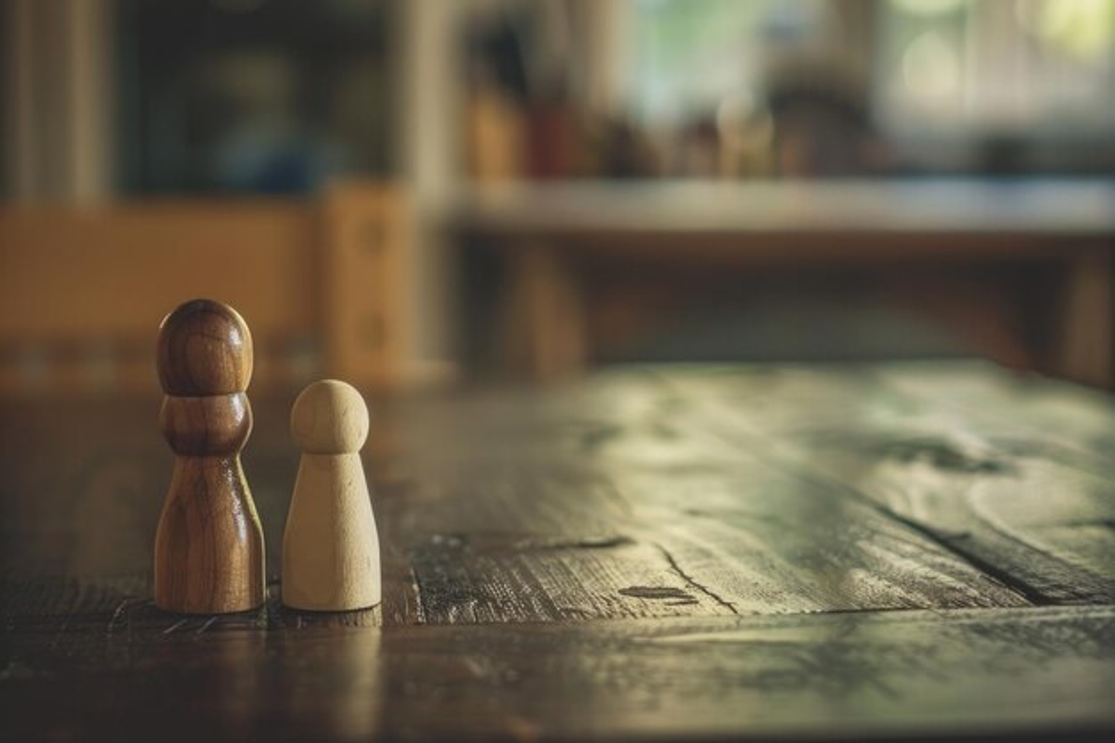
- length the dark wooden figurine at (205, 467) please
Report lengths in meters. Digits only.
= 0.075
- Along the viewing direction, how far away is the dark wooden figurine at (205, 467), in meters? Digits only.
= 0.578
